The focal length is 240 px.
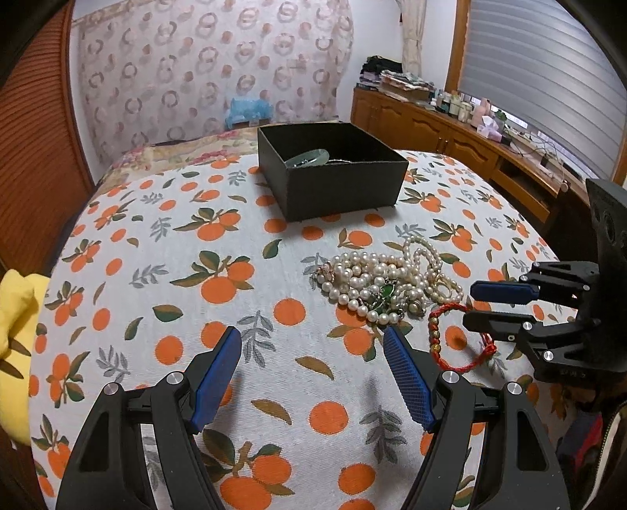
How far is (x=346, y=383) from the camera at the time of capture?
13.1 cm

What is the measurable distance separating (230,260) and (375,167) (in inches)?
6.00

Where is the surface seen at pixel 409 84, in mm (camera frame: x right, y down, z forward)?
(683, -1290, 1250)

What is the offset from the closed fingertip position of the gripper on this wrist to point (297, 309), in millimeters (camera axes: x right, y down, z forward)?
(-11, -6, 33)

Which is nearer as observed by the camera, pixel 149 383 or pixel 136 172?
pixel 149 383

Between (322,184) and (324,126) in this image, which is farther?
(324,126)

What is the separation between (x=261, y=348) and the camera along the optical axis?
0.143 metres

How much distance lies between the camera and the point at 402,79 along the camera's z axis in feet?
4.174

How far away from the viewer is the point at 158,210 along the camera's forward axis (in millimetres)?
226

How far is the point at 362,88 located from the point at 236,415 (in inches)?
94.90

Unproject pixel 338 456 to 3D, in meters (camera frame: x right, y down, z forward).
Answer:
(0.014, 0.102, 0.100)

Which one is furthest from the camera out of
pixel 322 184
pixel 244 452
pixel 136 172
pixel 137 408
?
pixel 136 172

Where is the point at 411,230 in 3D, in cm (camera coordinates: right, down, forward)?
(10.1, -3.7, 23.1)

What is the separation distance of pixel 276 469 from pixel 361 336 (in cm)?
10.0

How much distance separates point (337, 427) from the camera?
112 mm

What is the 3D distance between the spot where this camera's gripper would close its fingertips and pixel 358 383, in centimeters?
4.5

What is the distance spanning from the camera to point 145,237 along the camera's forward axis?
7.79 inches

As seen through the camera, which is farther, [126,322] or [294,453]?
[126,322]

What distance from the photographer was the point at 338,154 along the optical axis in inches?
12.17

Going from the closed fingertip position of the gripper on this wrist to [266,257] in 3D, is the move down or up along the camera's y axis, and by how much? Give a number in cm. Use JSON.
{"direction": "up", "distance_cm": 4.3}

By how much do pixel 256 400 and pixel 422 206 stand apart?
0.264 metres

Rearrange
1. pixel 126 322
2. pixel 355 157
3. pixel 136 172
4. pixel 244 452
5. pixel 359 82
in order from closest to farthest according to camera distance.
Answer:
pixel 244 452, pixel 126 322, pixel 355 157, pixel 136 172, pixel 359 82

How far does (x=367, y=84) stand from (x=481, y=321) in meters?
2.304

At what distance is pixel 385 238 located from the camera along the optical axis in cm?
21.9

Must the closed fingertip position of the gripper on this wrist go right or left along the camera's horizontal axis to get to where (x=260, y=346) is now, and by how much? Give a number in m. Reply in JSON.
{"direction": "left", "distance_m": 0.033}

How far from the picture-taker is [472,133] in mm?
1002

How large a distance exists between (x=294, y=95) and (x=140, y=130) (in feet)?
4.399
